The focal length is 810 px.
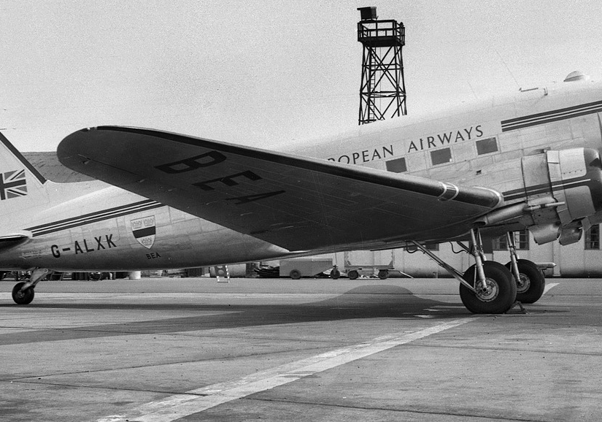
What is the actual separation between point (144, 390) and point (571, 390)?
3822 mm

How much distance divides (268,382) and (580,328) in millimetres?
7383

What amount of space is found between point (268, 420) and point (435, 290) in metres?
24.3

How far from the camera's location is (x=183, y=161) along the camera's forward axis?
48.6ft

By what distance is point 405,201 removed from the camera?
1628cm

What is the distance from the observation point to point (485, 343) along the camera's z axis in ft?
37.1

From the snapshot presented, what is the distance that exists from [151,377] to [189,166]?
24.0 ft

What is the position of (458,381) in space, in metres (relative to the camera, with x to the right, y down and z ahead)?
(1.51, 1.63, 7.83)

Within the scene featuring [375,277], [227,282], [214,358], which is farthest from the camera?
[375,277]

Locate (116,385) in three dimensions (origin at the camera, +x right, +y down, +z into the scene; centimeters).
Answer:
(-172, 163, 763)

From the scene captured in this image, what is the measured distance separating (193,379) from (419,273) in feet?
151

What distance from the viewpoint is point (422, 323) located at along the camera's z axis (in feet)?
48.9

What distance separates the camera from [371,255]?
167 feet

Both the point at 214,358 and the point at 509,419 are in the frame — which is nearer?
the point at 509,419

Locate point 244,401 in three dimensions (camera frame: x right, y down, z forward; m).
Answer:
(-0.47, 1.57, 6.78)

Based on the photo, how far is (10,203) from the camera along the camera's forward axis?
22816 mm

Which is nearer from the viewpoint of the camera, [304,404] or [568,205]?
[304,404]

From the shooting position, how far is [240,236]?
19.8m

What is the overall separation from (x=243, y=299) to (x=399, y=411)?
18.4 m

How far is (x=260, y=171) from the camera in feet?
49.5

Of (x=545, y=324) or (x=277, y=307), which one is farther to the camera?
(x=277, y=307)

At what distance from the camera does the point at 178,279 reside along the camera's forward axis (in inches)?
2167

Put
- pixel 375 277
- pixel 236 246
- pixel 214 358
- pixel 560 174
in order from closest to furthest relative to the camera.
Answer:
1. pixel 214 358
2. pixel 560 174
3. pixel 236 246
4. pixel 375 277
